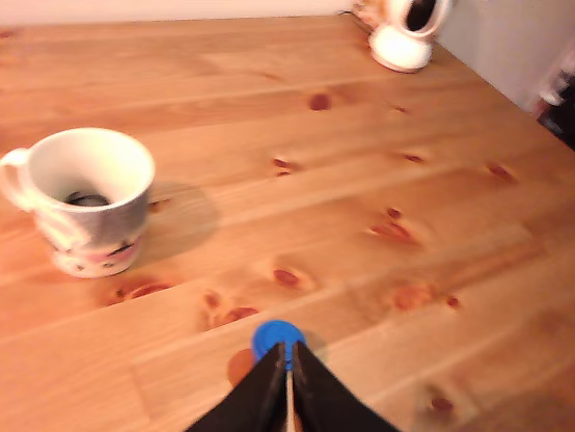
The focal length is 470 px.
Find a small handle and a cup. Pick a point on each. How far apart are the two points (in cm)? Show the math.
Small handle: at (6, 170), depth ≈ 33.3 cm
Cup: at (98, 168), depth ≈ 36.2 cm
Difference across the image ≈ 5.4 cm
Depth difference = 36.2 − 33.3 = 2.9 cm
Total distance = √(difference across the image² + depth difference²) = √(5.4² + 2.9²) = 6.1 cm
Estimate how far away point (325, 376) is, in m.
0.104
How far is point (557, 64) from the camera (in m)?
1.210
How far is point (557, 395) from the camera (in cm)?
37.4
